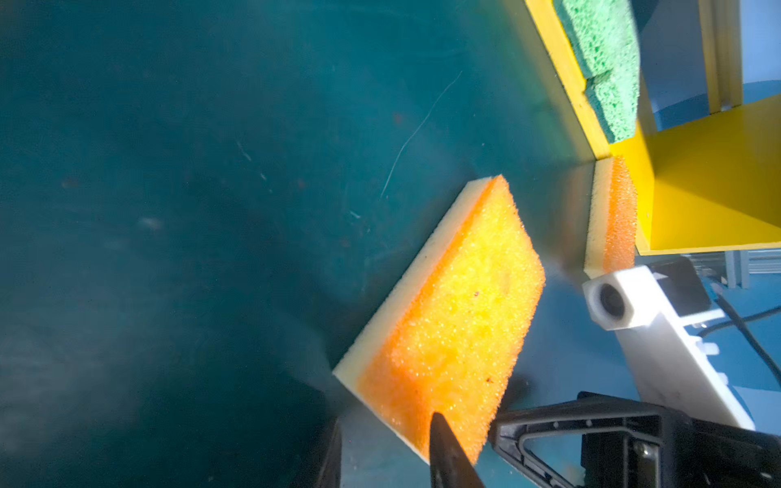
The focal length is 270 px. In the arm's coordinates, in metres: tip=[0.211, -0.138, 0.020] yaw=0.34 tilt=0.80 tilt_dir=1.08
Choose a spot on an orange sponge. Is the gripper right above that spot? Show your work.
Orange sponge: pixel (614, 194)
Spot straight below the gripper: (382, 427)
Gap right in the picture ≈ 0.264 m
Gap up in the picture ≈ 0.121 m
Picture right, in the arm's axes = (cos(yaw), sin(yaw)) = (cos(0.34), sin(0.34)) = (0.943, 0.333)
Picture up, in the arm's axes = (-sin(yaw), cos(yaw)) = (-0.333, 0.943)
Move = gap right * picture right + gap up * picture up = 0.264 * (0.943, 0.333) + 0.121 * (-0.333, 0.943) = (0.209, 0.202) m
Target = tip + move = (0.211, -0.138) + (0.209, 0.202) = (0.420, 0.064) m
Length of the move = sqrt(0.209^2 + 0.202^2) = 0.291 m
Lined up (within 0.02 m)? 0.291 >= 0.02, so no
